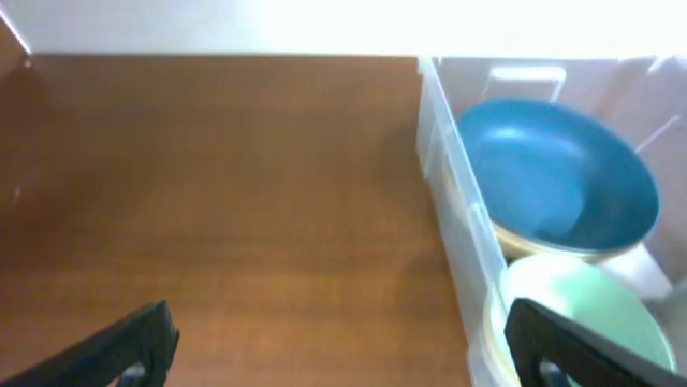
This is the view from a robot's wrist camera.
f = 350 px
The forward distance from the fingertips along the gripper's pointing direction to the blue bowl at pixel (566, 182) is 29.2 centimetres.
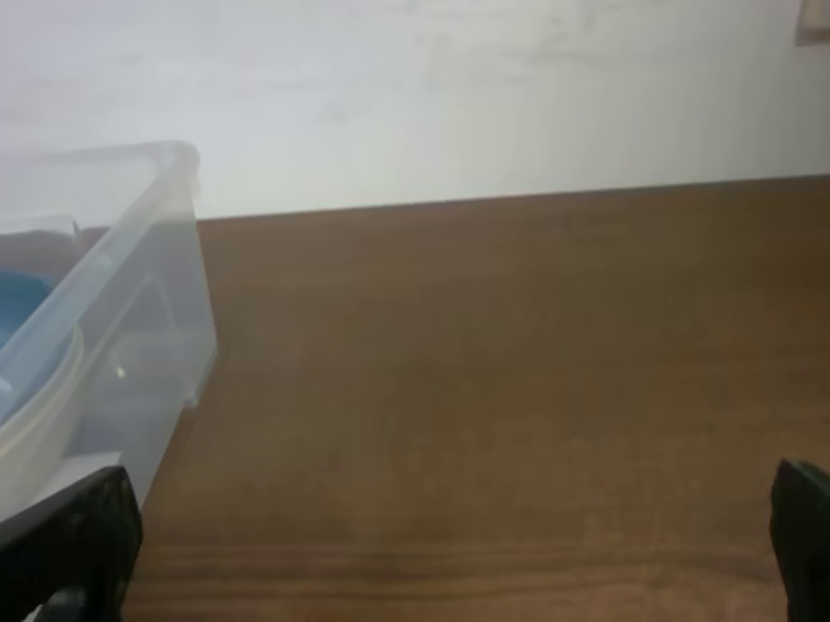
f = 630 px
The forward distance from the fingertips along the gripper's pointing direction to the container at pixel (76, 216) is 30.2 centimetres.
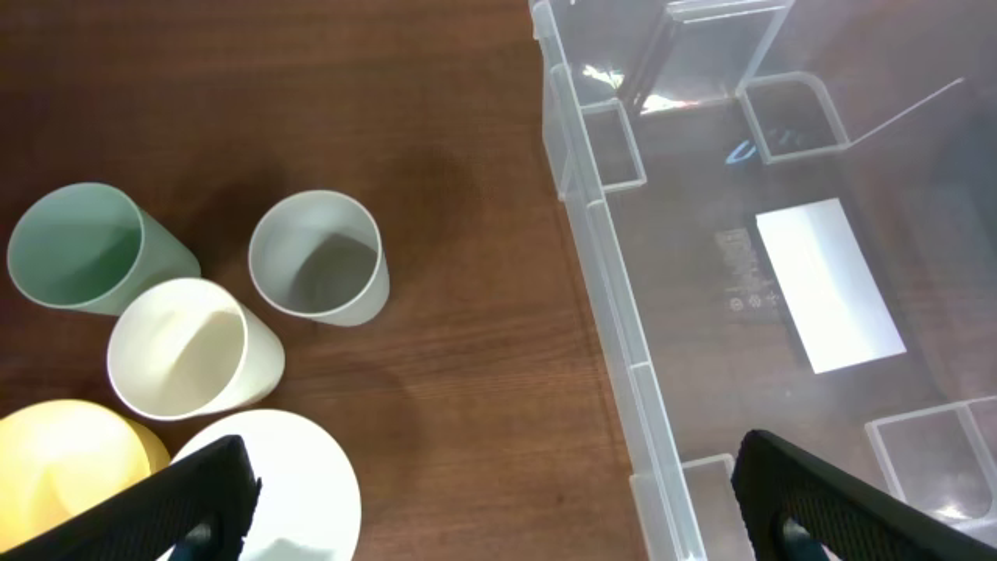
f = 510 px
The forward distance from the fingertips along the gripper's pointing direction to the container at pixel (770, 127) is 35.8 centimetres.
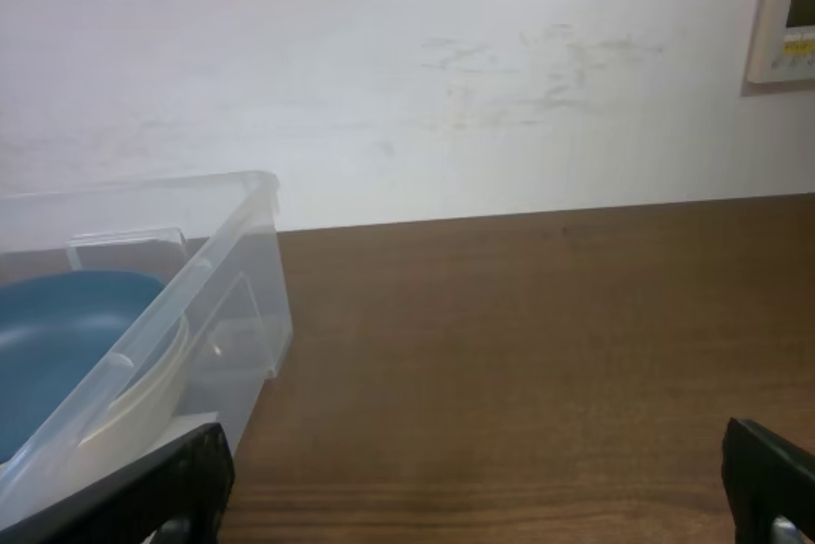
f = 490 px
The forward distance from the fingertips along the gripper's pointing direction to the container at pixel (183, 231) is 30.1 centimetres.
